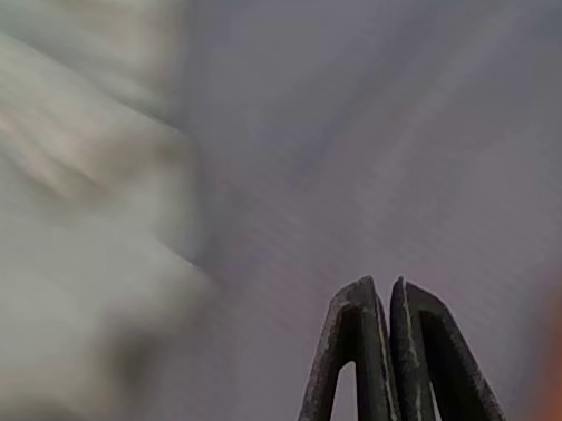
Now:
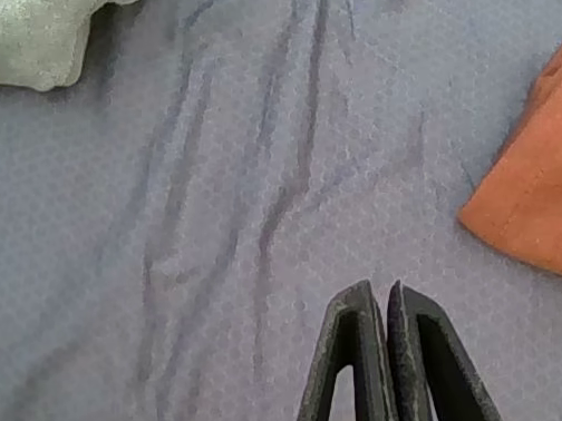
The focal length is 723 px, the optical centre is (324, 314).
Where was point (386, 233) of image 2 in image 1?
out of view
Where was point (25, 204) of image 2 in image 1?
out of view
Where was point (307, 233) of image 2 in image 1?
out of view
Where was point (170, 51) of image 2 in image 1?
out of view
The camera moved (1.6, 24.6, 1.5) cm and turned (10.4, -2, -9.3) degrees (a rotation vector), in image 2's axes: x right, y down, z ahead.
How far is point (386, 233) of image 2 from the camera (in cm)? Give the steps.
In image 1: out of view, so can't triangulate
Depth by eye: about 31.3 cm
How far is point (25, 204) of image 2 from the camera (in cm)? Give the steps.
In image 1: out of view, so can't triangulate
Depth by eye: about 33.2 cm
